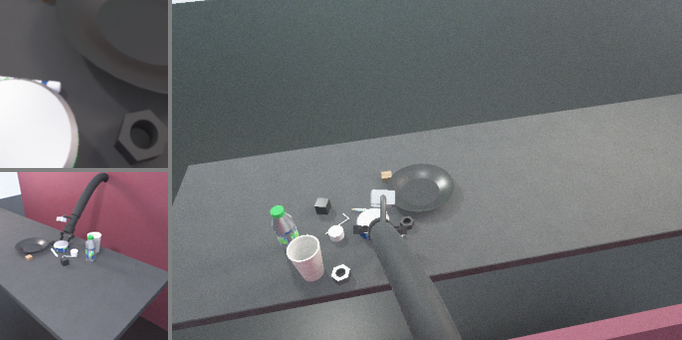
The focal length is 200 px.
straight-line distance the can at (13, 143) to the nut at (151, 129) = 0.094 metres
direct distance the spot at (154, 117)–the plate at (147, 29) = 0.102 metres
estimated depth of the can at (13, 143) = 0.104 metres
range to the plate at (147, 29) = 0.200 metres
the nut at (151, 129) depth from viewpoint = 0.139 metres
